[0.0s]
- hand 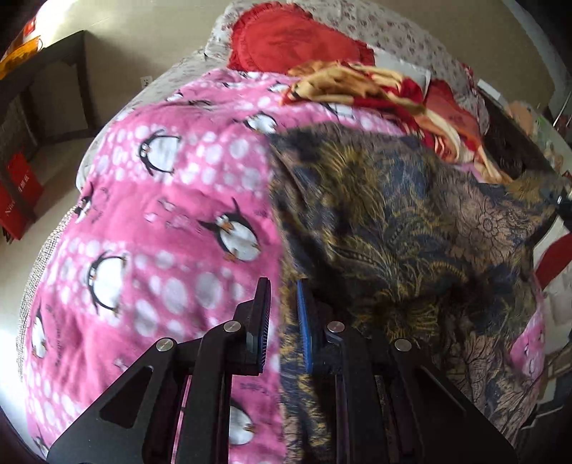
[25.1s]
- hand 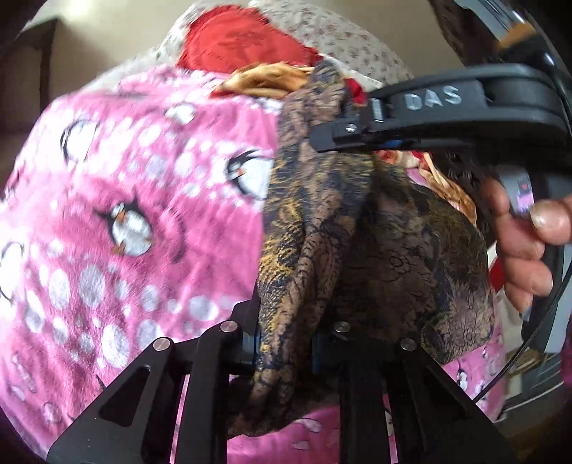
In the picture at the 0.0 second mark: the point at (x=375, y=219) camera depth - 181mm
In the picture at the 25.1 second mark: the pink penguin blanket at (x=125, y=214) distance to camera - 125mm
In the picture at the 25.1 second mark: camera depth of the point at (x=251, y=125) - 207mm
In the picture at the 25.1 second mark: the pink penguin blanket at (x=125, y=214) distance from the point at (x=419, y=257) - 278mm
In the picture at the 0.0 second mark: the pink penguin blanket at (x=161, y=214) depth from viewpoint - 158mm
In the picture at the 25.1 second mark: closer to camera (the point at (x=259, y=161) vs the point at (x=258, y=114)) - The point at (x=259, y=161)
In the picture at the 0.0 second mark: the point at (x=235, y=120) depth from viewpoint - 216mm
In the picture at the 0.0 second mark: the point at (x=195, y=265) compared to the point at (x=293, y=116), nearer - The point at (x=195, y=265)
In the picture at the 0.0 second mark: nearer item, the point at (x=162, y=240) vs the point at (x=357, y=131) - The point at (x=162, y=240)
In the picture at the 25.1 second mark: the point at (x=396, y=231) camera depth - 210mm
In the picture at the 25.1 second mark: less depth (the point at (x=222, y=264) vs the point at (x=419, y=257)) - The point at (x=222, y=264)
